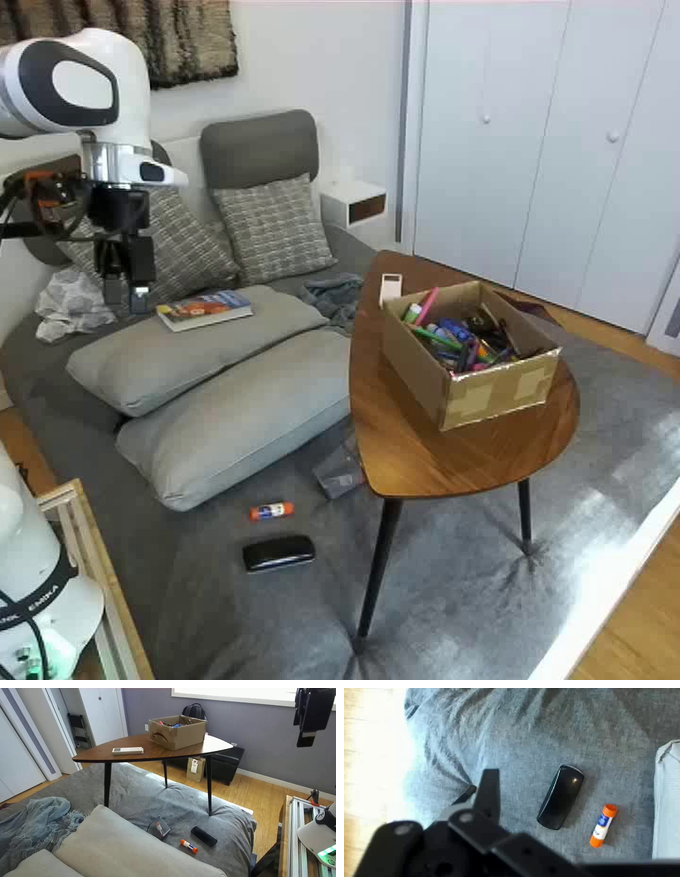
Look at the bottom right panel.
the black case located at (x=561, y=797) width estimate	6.5 cm
Distance (the black case located at (x=561, y=797), the glue stick located at (x=603, y=826))	10.9 cm
